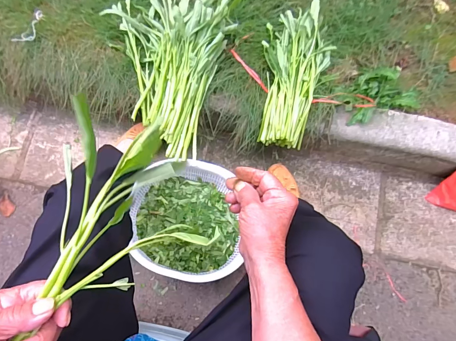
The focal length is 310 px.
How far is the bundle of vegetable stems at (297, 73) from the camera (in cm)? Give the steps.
Opposite edges: (300, 9), (294, 149)
Actual size ≈ 33.7 cm
Size in the image = √((300 − 294)² + (149 − 9)²) = 140 px
Distance from the camera = focal length × actual size ÷ size in the image = 310 × 33.7 ÷ 140 = 74.6 cm
